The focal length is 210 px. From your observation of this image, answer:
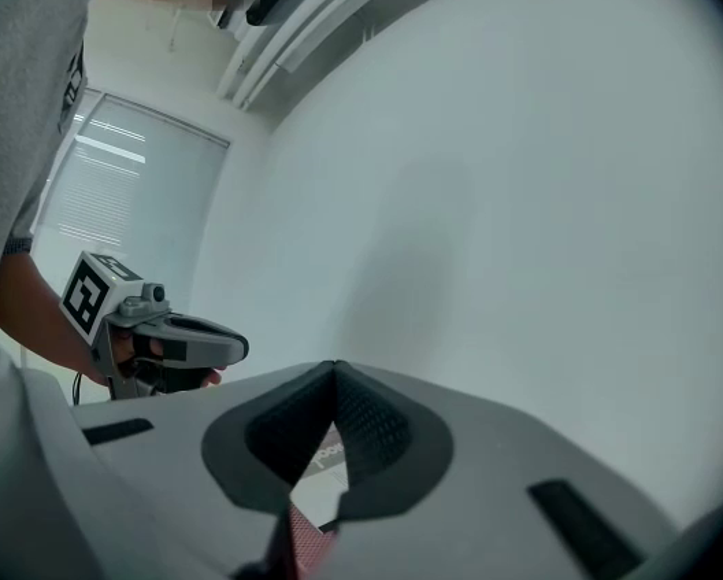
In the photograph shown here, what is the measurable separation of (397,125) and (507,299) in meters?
0.525

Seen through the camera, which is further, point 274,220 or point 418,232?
point 274,220

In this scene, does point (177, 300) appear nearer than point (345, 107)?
No

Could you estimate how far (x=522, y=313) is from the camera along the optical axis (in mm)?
292

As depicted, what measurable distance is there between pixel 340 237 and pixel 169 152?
1.357 meters

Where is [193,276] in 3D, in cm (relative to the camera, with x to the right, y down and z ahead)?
(-102.4, -5.9, 102.7)

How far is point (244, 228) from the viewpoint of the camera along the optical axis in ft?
3.761

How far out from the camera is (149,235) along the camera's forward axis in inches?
31.75

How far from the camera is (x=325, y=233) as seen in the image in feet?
2.001

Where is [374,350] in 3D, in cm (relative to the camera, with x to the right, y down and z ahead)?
(3.0, 13.2, 45.3)

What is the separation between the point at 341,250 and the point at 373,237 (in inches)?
4.11

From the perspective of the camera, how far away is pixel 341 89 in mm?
717

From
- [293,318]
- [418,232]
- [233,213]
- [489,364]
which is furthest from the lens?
[233,213]

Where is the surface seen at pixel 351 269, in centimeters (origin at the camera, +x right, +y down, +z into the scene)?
(-2.6, -5.2, 52.7)

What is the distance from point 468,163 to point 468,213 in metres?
0.111

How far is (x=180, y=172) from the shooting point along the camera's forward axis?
0.875 metres

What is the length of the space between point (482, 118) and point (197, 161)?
154.8cm

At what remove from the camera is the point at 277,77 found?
1.201 metres

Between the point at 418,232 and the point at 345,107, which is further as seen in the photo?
the point at 345,107

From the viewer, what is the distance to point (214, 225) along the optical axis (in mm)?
1076

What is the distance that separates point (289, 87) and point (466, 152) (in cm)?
205.8

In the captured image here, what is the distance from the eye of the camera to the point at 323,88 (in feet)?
2.774

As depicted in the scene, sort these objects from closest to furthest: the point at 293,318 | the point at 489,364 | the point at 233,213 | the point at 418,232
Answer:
the point at 489,364 < the point at 418,232 < the point at 293,318 < the point at 233,213
